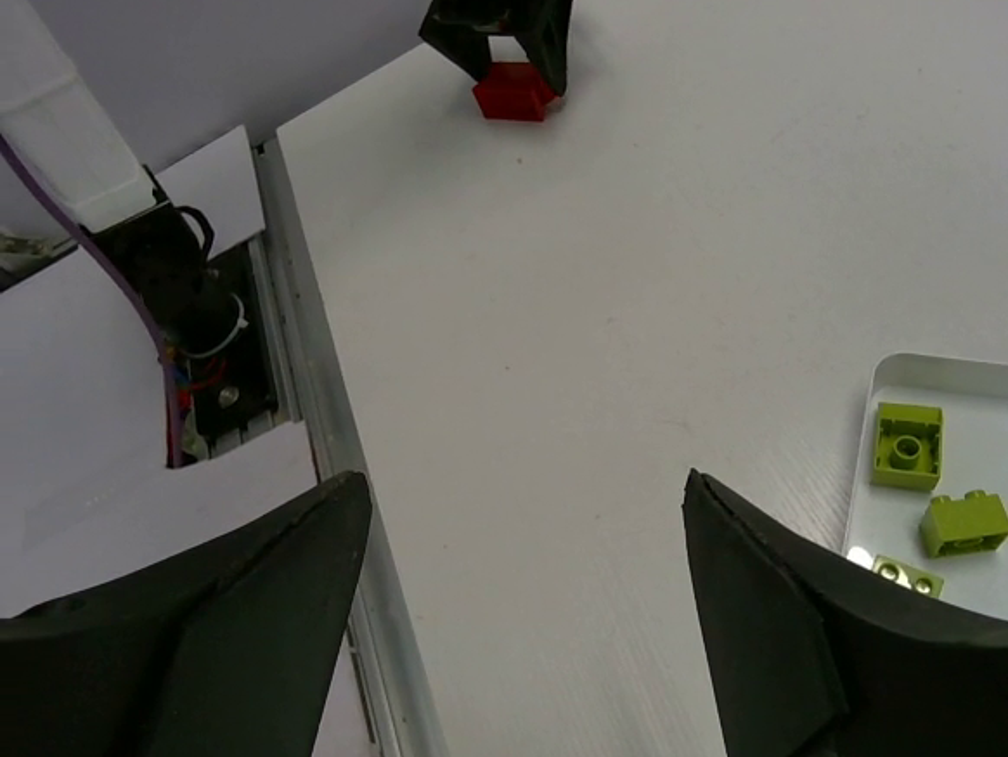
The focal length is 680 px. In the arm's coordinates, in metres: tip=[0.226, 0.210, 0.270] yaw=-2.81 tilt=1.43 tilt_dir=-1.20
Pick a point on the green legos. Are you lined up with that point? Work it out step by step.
Green legos: at (965, 517)
Spot straight below the gripper: (678, 680)
Error right in the picture ≈ 0.149 m
Error up in the picture ≈ 0.062 m
Picture right, in the arm's axes = (cos(yaw), sin(yaw)) = (cos(-2.81), sin(-2.81)) = (-0.946, -0.326)
Picture up, in the arm's axes = (-sin(yaw), cos(yaw)) = (0.326, -0.946)
Move = error right × picture right + error up × picture up = 0.149 × (-0.946, -0.326) + 0.062 × (0.326, -0.946) = (-0.121, -0.107) m
Target = tip + move = (0.226, 0.210) + (-0.121, -0.107) = (0.105, 0.103) m
Length of the move = √((-0.121)² + (-0.107)²) = 0.162 m
Lined up (within 0.02 m)? 0.162 ≥ 0.02, so no
